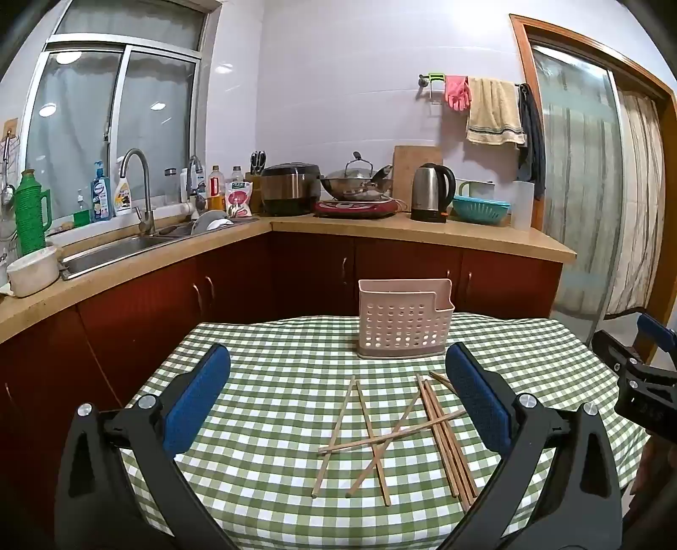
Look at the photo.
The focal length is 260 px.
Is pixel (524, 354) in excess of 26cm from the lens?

yes

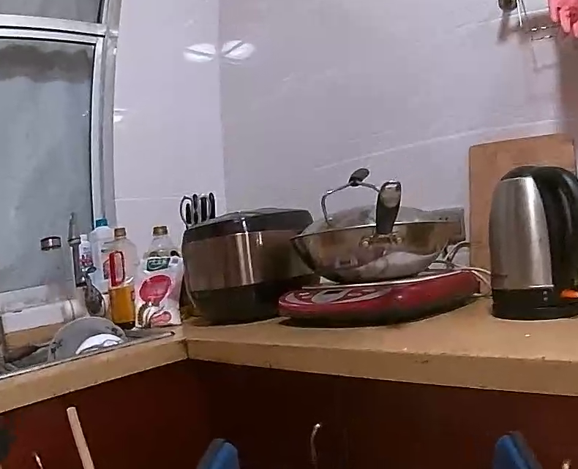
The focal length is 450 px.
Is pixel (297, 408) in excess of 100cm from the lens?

no

